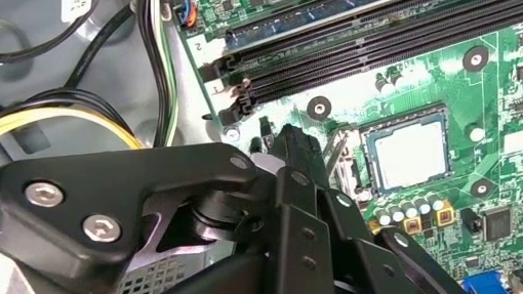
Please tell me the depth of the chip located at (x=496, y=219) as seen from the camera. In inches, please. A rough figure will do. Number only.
9
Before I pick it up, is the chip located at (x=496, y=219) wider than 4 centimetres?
No.
